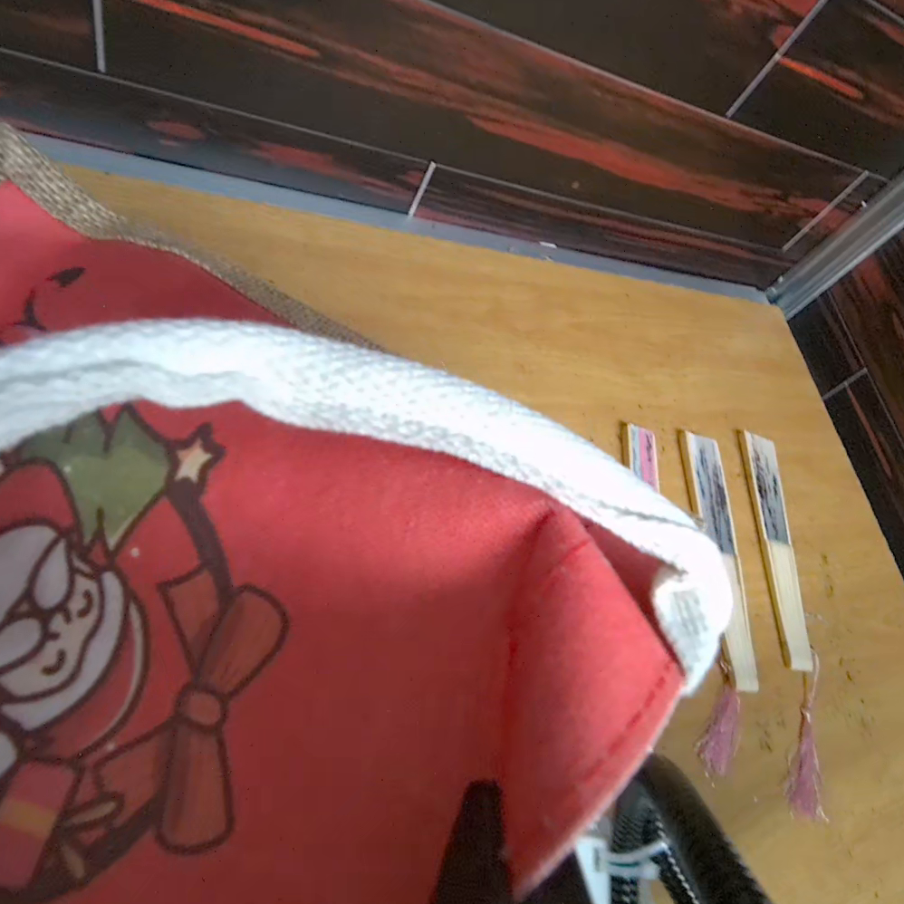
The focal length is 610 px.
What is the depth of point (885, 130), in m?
0.567
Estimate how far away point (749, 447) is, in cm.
58.7
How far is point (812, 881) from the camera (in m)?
0.422
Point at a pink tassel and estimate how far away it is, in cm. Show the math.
Position in the image: (716, 748)
Edges: (706, 771), (738, 693)
Apparent span = √((738 − 706)² + (771 − 693)²) = 84 px
Real span ≈ 5.9 cm
Depth = focal length × real span ÷ apparent span = 610 × 5.9 ÷ 84 = 42.8 cm
